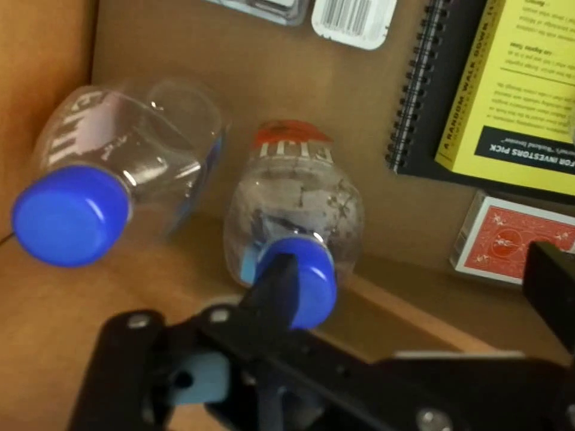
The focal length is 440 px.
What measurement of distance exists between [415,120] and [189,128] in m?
0.165

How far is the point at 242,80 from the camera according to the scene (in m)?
0.301

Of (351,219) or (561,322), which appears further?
(351,219)

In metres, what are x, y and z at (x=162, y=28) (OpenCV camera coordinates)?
(-0.079, -0.120, 0.290)

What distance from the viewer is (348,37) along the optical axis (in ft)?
0.882

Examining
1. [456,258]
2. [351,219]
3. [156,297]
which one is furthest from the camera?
[456,258]

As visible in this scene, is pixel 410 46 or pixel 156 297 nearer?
pixel 156 297

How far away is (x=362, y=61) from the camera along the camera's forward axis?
293mm

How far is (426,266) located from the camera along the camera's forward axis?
35.4cm

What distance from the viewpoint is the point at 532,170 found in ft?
0.915

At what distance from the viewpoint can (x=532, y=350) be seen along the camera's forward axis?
277 millimetres

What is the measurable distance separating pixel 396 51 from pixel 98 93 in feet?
0.630

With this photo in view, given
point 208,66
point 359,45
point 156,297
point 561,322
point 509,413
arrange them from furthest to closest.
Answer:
point 208,66
point 359,45
point 156,297
point 561,322
point 509,413

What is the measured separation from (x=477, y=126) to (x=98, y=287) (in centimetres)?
23.9

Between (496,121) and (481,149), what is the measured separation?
2.0 centimetres

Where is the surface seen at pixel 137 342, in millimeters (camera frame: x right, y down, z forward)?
(-33, 28, 101)

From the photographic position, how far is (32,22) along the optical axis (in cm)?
22.5

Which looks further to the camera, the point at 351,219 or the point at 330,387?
the point at 351,219

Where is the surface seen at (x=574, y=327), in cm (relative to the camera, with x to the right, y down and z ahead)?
(8.5, 3.3, 12.3)

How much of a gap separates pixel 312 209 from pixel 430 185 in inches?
6.76

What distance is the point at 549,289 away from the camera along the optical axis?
137mm

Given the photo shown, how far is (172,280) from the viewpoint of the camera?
0.830 ft

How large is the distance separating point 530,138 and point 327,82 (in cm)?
13.9
